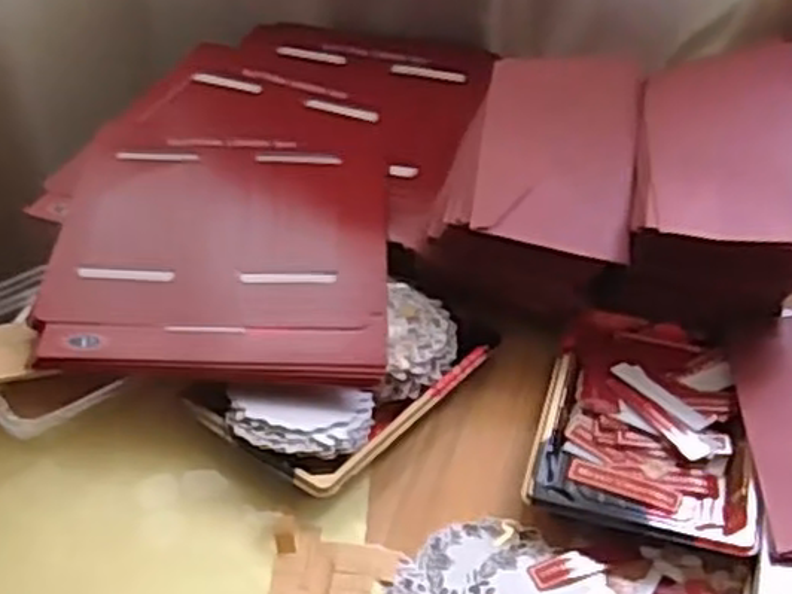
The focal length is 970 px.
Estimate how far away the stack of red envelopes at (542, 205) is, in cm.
60.7
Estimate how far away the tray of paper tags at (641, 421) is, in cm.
53.2
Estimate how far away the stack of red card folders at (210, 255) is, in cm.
61.9
